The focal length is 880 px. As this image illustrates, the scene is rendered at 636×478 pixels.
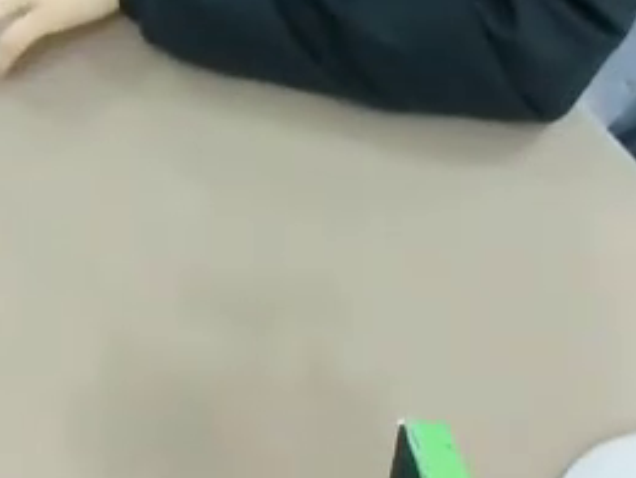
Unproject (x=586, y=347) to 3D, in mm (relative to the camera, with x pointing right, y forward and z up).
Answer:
(160, 510, -64)

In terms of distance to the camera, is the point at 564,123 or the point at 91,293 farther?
the point at 564,123

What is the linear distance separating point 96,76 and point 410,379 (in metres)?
0.257

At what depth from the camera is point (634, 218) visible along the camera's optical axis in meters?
0.527

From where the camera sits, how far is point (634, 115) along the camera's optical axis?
4.610 feet

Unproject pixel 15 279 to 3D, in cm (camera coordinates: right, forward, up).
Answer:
(-17.3, 48.9, -2.3)

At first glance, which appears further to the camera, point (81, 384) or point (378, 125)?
point (378, 125)

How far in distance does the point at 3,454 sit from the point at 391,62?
308 millimetres

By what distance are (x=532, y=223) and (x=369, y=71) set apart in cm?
13.6

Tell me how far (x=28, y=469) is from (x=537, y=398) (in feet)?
0.970

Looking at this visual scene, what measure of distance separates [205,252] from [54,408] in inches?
4.88

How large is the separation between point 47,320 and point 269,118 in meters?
0.175

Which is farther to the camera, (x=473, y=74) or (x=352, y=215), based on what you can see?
(x=352, y=215)

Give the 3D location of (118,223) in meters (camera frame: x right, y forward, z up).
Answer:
(-0.114, 0.500, 0.009)

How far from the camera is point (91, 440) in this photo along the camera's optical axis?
0.477 metres

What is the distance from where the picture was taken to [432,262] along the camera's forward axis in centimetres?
51.1

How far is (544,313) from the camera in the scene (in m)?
0.511

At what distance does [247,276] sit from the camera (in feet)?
1.642

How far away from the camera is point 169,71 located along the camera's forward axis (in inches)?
20.39

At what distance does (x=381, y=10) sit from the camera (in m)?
0.458

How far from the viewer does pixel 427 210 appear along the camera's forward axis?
51.5 cm
